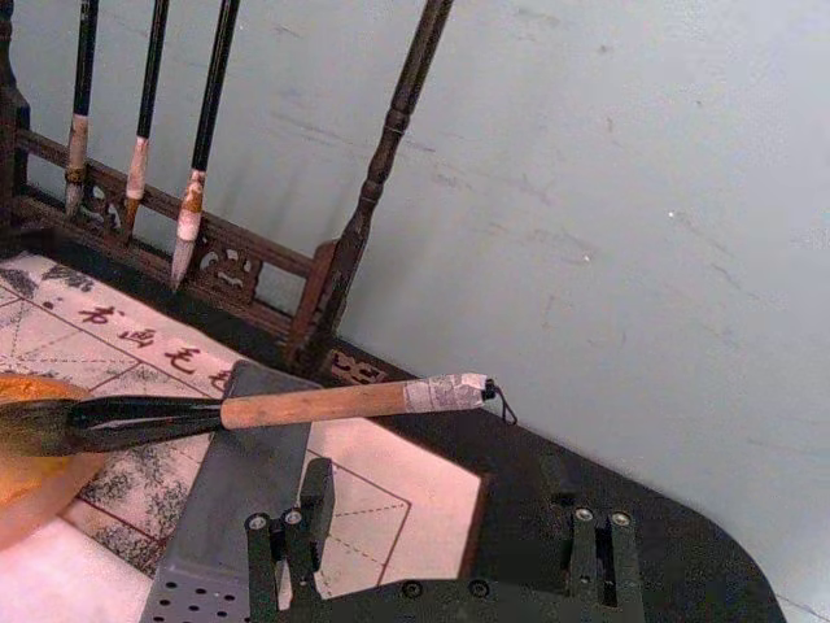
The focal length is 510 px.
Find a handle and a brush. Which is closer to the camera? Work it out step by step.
Handle: at (454, 392), depth: about 20.3 cm
Brush: at (61, 427), depth: about 23.0 cm
Depths: 20.3 < 23.0
Closer to the camera: handle
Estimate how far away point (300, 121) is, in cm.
41.0
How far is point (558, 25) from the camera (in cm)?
33.6
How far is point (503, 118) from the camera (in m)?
0.37
